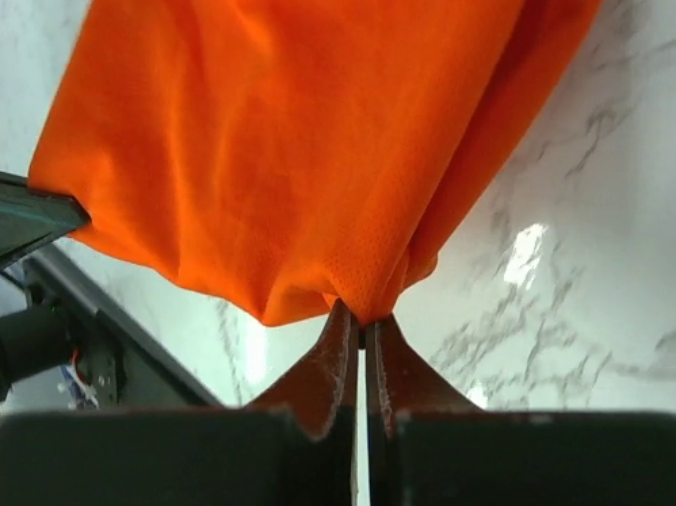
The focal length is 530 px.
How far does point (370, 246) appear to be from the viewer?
5.53 inches

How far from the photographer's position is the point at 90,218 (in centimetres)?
24.0

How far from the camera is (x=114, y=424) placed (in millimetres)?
35

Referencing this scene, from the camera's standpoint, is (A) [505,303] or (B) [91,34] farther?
(B) [91,34]

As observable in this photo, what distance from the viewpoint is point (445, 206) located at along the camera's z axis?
6.29 inches

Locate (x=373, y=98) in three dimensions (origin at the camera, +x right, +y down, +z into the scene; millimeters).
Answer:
(12, -54, 182)

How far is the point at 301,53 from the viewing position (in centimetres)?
20.0

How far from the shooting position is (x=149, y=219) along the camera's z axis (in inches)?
9.17

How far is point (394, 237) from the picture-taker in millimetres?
140

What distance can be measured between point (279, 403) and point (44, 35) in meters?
0.449

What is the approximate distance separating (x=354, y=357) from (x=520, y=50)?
109 mm

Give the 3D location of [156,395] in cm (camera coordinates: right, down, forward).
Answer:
(-14.6, 11.5, 44.1)

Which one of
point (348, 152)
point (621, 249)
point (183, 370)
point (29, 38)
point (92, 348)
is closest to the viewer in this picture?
point (621, 249)

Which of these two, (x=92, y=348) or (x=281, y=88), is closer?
(x=281, y=88)

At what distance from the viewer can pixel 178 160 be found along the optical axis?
0.230 m

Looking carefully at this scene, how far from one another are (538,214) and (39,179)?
0.208 m

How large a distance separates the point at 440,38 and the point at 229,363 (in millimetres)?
263

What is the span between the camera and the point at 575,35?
150mm

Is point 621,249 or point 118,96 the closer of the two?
point 621,249

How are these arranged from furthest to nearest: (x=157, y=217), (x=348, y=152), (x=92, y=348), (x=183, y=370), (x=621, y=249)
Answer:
(x=92, y=348)
(x=183, y=370)
(x=157, y=217)
(x=348, y=152)
(x=621, y=249)

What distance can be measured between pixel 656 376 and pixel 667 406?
0.010 m

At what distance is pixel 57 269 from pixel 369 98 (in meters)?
0.462

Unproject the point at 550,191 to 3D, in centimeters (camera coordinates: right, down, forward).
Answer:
(7.1, -2.1, 17.3)
